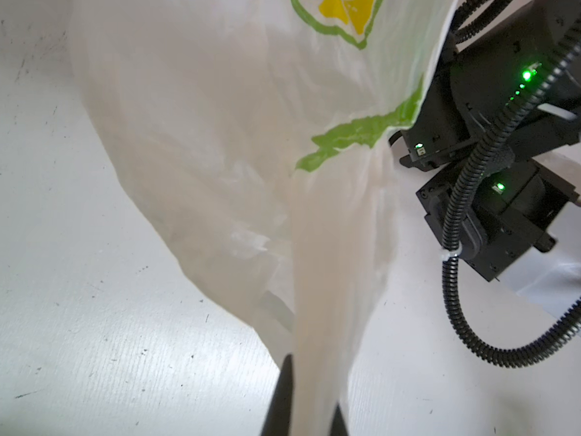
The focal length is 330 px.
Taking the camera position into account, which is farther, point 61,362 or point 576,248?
point 61,362

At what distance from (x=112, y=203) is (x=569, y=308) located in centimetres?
31.4

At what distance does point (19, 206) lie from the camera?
240 millimetres

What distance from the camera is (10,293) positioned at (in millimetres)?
243

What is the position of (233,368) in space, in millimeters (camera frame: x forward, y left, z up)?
(313, 51, -127)

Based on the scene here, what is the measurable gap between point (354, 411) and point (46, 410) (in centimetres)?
28.1

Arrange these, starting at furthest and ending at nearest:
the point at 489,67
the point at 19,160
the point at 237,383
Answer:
the point at 237,383
the point at 19,160
the point at 489,67

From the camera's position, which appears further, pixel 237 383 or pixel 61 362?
pixel 237 383

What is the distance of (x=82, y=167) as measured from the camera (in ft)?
0.833

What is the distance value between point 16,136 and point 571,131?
0.341 m

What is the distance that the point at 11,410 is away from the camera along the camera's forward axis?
0.815 ft

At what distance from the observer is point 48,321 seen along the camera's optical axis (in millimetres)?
253

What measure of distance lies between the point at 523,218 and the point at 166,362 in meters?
0.287

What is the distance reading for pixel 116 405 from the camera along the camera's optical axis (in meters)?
0.275

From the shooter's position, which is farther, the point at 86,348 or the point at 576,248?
the point at 86,348

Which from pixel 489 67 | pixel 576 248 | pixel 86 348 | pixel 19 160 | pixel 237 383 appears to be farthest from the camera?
pixel 237 383

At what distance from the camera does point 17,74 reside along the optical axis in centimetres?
23.4

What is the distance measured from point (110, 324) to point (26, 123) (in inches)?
5.94

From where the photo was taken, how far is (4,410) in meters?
0.247

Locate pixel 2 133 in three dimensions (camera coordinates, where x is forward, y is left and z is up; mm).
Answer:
(233, 198, 55)

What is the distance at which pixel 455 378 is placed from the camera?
440 millimetres

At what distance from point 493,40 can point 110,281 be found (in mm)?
295

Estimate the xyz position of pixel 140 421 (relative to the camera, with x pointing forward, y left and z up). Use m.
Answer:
(0.283, 0.120, -0.152)
